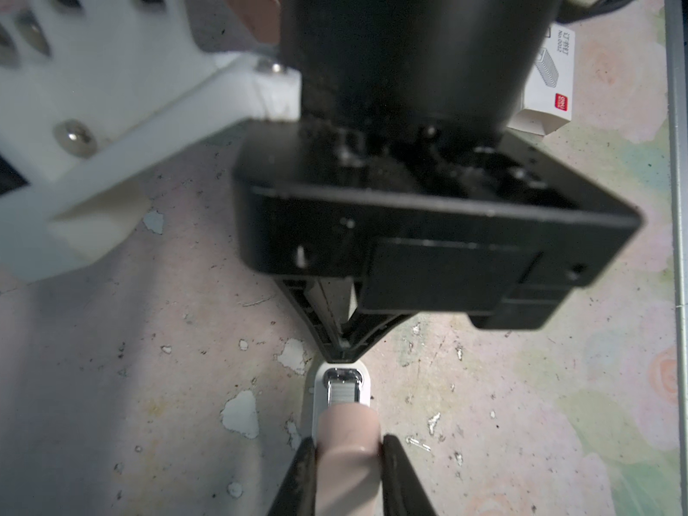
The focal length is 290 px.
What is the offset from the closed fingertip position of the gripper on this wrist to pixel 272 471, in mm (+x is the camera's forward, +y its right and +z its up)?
(43, -35, -38)

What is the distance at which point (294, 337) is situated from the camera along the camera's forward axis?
0.145 meters

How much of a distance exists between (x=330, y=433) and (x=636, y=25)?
30.7 cm

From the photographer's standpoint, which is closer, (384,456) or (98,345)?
(384,456)

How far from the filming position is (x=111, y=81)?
0.213 feet

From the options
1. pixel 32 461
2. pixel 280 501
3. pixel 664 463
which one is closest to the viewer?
pixel 280 501

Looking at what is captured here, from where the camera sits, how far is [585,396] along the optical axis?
15.7 cm

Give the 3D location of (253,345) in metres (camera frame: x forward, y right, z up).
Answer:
(0.143, -0.045, -0.041)

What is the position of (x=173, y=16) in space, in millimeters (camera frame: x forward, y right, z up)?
(65, -36, 47)

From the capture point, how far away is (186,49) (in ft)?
0.220

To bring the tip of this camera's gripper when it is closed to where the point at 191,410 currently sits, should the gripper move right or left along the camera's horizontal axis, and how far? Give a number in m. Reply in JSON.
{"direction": "left", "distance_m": 0.073}

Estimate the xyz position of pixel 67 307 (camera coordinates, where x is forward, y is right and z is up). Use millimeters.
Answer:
(138, -131, -22)

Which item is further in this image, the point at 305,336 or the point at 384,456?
the point at 305,336

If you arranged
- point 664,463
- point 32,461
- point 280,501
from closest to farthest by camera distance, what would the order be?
point 280,501 < point 32,461 < point 664,463

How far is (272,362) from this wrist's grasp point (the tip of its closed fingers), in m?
0.064

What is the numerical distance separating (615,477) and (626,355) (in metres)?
0.064

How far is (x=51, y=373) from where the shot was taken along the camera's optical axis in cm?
13.2

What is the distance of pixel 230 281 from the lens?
14.7 centimetres

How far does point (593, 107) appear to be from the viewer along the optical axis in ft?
0.628

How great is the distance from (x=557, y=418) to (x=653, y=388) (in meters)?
0.065

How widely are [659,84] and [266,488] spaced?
1.092ft

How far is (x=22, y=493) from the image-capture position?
4.79 inches

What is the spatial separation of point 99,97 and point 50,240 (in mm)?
32

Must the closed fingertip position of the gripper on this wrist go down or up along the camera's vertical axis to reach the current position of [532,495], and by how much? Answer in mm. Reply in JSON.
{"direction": "down", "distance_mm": 60}

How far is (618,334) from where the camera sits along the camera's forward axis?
166 mm

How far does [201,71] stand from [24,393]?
16.1cm

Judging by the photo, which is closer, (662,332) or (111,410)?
(111,410)
